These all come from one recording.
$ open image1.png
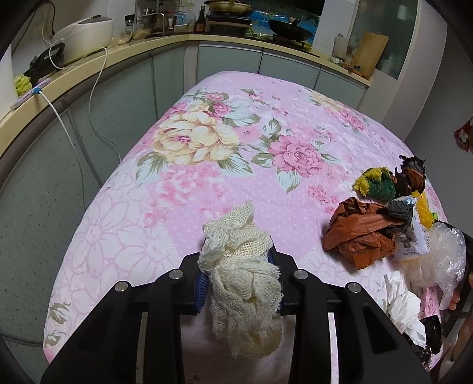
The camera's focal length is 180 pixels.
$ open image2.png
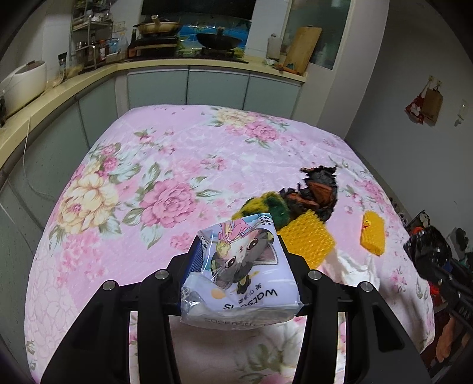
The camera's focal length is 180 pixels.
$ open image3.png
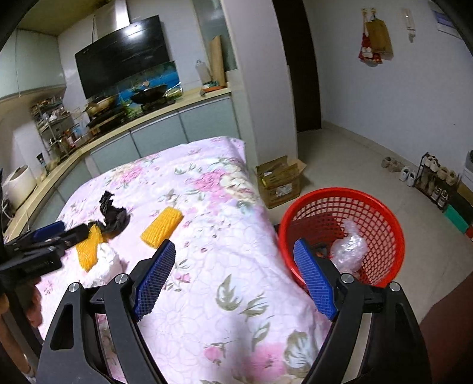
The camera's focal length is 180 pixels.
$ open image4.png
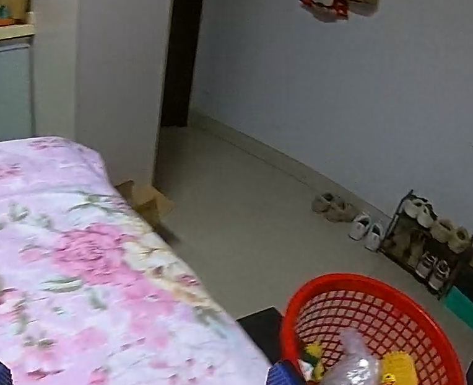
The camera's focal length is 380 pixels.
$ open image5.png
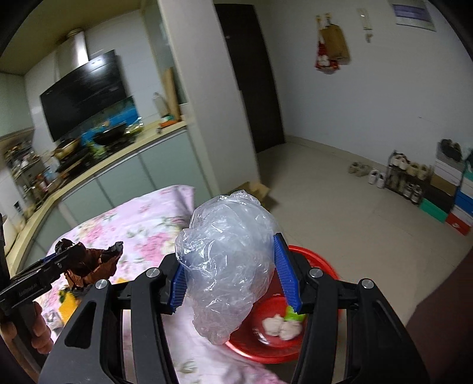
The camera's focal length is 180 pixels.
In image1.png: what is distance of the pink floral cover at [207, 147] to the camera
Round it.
8 inches
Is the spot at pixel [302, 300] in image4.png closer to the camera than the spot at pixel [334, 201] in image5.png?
yes
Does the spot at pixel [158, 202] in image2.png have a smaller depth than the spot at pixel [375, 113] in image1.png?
yes
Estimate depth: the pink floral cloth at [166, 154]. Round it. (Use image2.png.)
11 inches
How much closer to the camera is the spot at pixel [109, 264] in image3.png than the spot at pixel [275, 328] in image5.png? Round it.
4 inches
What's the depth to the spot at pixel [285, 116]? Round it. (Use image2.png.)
47 inches
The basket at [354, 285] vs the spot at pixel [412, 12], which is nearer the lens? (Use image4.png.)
the basket at [354, 285]
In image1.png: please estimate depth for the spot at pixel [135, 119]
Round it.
20 inches
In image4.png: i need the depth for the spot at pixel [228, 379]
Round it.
9 inches
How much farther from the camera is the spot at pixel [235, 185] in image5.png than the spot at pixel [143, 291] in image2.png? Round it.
48 inches
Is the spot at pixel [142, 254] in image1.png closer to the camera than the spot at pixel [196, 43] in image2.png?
yes
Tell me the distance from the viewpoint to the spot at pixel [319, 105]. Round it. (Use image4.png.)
82 inches
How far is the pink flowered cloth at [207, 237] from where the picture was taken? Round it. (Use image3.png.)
10 inches
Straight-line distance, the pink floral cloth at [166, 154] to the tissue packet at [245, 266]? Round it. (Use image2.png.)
10 inches
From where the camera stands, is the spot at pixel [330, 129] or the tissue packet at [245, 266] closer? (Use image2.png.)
the tissue packet at [245, 266]
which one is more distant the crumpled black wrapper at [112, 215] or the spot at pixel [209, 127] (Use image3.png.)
the spot at pixel [209, 127]
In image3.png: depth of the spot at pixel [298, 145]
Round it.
76 inches
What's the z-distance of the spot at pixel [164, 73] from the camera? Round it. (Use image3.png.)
53 inches
